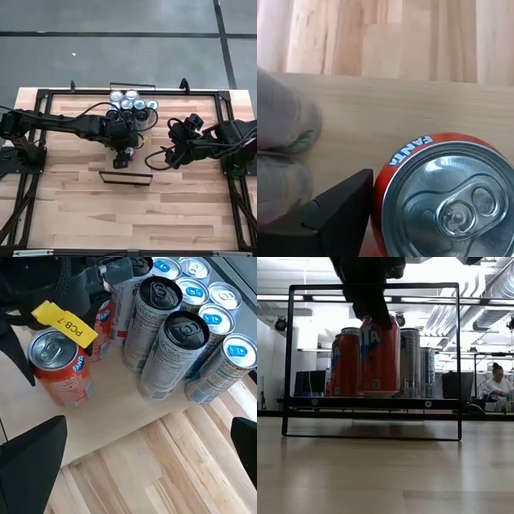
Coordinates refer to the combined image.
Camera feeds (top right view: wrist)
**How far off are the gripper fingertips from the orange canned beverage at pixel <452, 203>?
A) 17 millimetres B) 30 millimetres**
A)

